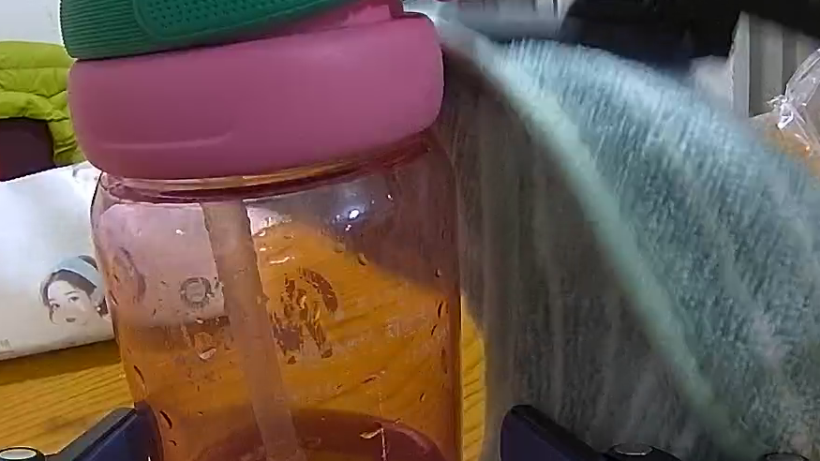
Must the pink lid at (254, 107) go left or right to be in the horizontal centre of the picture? Right
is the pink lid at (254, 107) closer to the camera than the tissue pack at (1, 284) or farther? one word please Closer
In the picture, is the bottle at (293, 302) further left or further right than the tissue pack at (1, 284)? Right
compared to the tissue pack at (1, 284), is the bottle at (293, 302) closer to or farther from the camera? Closer
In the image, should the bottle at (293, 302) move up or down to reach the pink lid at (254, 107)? Up
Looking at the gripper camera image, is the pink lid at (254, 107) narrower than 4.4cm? Yep
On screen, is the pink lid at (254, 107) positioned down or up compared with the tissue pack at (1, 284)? Up
